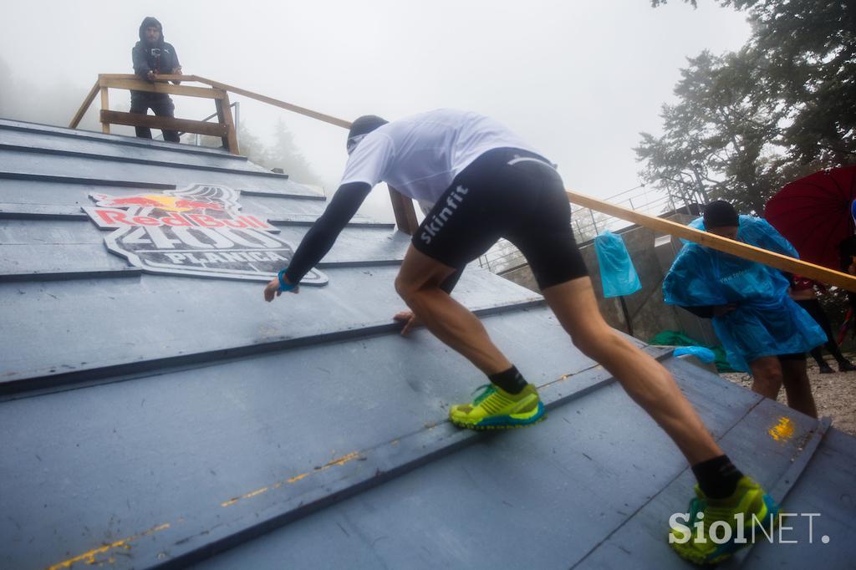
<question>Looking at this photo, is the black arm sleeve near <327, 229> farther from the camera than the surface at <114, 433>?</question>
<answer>Yes.</answer>
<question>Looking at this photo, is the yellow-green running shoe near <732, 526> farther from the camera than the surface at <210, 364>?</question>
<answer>No.</answer>
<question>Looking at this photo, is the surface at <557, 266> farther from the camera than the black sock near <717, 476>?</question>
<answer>Yes.</answer>
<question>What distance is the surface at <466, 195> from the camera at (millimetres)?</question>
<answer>1241 millimetres.</answer>
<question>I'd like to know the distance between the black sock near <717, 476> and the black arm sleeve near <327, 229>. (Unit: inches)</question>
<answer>41.0 inches.</answer>
